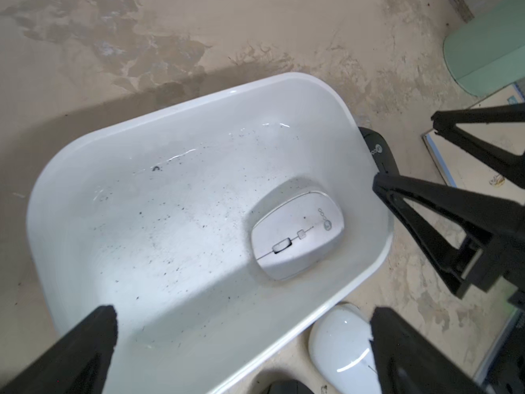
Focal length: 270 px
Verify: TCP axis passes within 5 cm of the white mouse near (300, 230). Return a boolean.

False

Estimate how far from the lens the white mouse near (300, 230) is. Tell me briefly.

It's roughly 22.8 cm from the lens.

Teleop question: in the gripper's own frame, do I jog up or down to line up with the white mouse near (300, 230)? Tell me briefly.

Move the gripper down.

